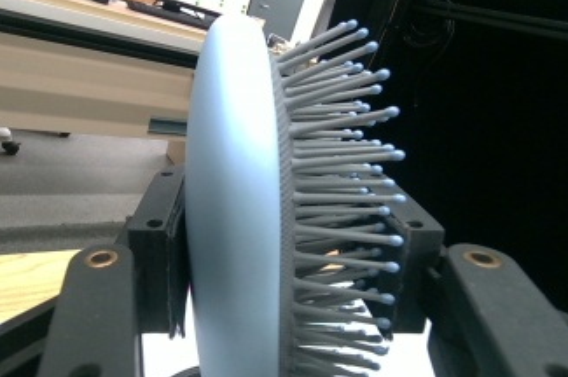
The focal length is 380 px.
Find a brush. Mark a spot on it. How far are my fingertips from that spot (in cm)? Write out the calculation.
Where the fingertips would meet: at (262, 198), depth ≈ 11.4 cm
Brush: at (268, 316), depth ≈ 7.0 cm
Forward = object depth − fingertip depth = 7.0 − 11.4 = -4.4 cm
Right of the fingertips ≈ -0.2 cm
Down from the fingertips ≈ 1.9 cm
Total distance = √(forward² + right² + down²) = √((-4.4)² + (-0.2)² + 1.9²) = 4.8 cm
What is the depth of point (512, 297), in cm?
6.1
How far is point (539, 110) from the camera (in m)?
0.962
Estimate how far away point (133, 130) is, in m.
1.384
